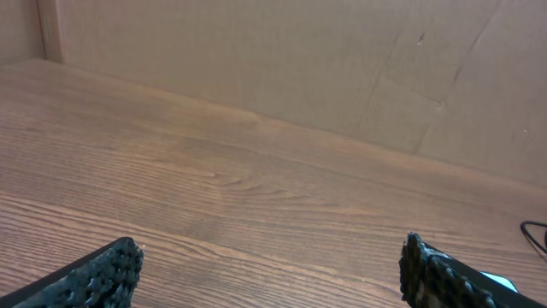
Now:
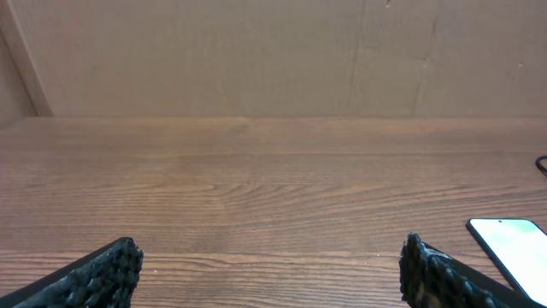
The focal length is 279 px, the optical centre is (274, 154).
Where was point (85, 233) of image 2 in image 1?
[77, 191]
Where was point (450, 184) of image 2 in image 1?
[440, 227]
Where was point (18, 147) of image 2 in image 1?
[22, 86]
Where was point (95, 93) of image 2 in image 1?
[112, 52]
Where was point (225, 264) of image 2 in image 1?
[214, 255]
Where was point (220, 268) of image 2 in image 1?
[209, 257]
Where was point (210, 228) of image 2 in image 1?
[205, 216]
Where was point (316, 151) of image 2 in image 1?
[319, 164]
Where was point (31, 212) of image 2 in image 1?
[25, 156]
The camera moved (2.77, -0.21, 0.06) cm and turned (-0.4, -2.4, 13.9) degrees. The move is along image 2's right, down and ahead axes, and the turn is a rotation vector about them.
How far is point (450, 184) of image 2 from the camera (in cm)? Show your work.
Match in image 1: (440, 227)
Lens distortion: small
Corrected for the turn = (440, 227) rotated by (0.4, 2.4, -13.9) degrees = (469, 182)
Parallax in x = 469 - 450 = 19 px
Pixels from centre = 469 - 274 = 195 px
Depth = (focal length * move right - pixels from centre * move ahead) / parallax = (279 * 2.77 - 195 * 0.06) / 19 = (772.83 - 11.7) / 19 = 761.13 / 19 = 40.1 cm
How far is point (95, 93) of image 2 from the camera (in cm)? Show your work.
Match in image 1: (112, 52)
Lens distortion: small
Corrected for the turn = (112, 52) rotated by (0.4, 2.4, -13.9) degrees = (108, 92)
Parallax in x = 108 - 95 = 13 px
Pixels from centre = 108 - 274 = -166 px
Depth = (focal length * move right - pixels from centre * move ahead) / parallax = (279 * 2.77 - (-166) * 0.06) / 13 = (772.83 - (-9.96)) / 13 = 782.79 / 13 = 60.2 cm
